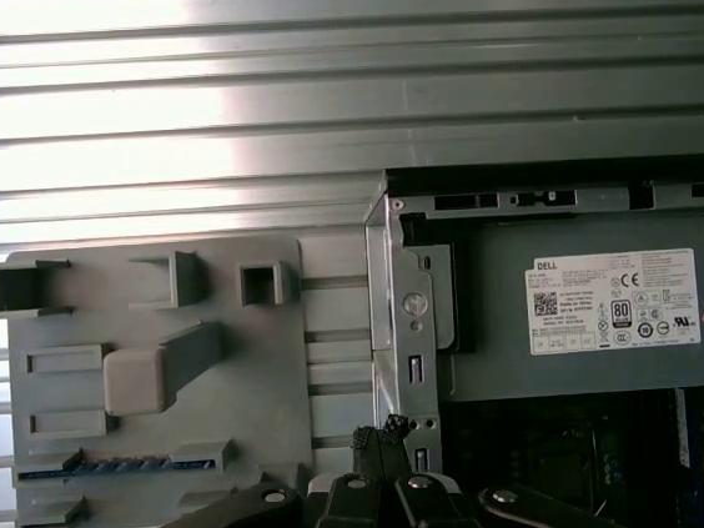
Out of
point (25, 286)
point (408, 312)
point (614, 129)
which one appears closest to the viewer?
point (408, 312)

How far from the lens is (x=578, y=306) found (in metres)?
0.219

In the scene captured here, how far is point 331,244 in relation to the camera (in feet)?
1.228

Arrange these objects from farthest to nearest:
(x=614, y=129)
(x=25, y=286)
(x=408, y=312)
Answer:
(x=614, y=129), (x=25, y=286), (x=408, y=312)

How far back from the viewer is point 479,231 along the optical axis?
0.218m

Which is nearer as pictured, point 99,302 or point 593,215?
point 593,215

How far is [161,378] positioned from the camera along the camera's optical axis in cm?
22.7

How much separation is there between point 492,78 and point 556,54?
54 mm

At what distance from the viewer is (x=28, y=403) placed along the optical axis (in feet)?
1.179

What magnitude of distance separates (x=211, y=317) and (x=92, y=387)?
101 millimetres

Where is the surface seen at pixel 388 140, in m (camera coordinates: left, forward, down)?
(-0.028, 0.376, -0.094)

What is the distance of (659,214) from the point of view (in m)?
0.220

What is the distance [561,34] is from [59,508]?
1.679ft

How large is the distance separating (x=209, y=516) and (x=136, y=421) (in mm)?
303

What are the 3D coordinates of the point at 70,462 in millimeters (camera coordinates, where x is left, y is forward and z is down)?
(199, 347, 141)

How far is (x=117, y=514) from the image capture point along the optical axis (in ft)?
1.182

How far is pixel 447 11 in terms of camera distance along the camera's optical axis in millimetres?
378

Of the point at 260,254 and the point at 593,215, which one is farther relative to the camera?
the point at 260,254

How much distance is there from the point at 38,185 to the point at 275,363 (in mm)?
226

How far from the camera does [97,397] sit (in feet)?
1.181

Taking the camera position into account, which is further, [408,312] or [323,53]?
[323,53]

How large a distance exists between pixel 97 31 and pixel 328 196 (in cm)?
21.9

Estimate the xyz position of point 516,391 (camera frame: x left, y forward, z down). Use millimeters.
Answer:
(-72, 218, 56)
